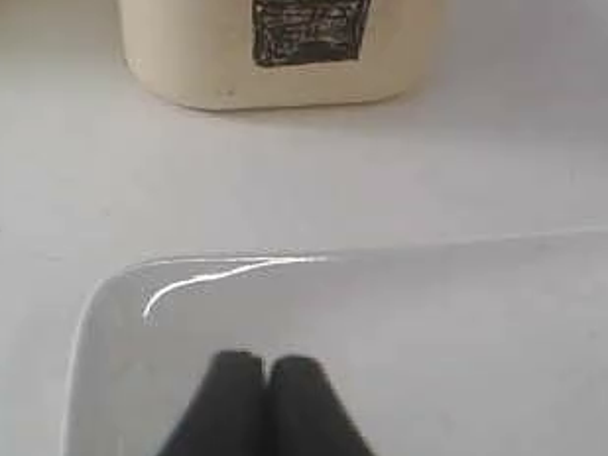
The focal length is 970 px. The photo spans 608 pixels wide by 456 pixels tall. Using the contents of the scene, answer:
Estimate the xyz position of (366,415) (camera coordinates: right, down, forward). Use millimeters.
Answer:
(21, 64, 336)

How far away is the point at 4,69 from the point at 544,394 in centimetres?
31.7

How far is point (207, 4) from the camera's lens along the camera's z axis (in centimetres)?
42.4

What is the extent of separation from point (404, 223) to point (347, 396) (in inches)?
4.03

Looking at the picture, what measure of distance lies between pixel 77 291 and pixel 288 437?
0.29 metres

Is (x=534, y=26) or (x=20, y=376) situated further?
(x=534, y=26)

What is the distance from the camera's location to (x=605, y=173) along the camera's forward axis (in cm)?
45.7

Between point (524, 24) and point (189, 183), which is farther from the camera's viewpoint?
point (524, 24)

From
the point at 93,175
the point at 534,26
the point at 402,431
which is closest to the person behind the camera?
the point at 402,431

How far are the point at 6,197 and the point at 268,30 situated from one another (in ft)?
0.46

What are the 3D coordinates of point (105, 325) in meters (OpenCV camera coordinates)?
(-0.073, 0.036, 0.358)

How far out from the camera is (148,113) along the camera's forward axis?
1.563 ft

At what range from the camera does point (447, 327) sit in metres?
0.37

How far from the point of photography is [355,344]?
362 millimetres

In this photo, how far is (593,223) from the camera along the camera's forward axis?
428mm

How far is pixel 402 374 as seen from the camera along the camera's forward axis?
1.157 ft

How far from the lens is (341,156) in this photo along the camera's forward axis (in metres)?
0.46

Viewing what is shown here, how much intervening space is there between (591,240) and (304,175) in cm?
12.7

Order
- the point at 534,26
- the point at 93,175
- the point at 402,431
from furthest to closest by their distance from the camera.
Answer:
the point at 534,26 > the point at 93,175 > the point at 402,431

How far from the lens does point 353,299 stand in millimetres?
378

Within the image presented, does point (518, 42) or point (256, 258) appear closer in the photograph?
point (256, 258)

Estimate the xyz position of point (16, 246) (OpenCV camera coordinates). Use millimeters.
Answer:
(-117, 8, 393)

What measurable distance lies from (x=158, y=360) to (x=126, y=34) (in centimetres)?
19.0
